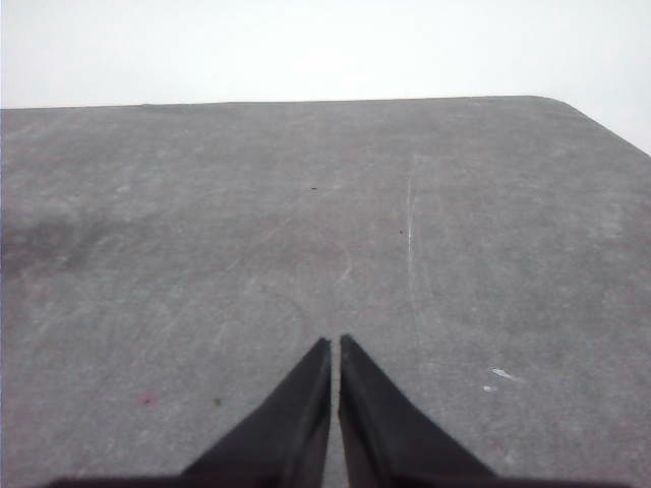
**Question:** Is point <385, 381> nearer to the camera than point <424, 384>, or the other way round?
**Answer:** point <385, 381>

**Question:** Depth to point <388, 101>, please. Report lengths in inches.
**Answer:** 27.9

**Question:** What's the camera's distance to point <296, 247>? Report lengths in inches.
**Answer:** 14.6

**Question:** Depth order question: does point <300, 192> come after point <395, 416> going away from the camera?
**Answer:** Yes.

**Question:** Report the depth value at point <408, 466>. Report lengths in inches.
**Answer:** 2.7

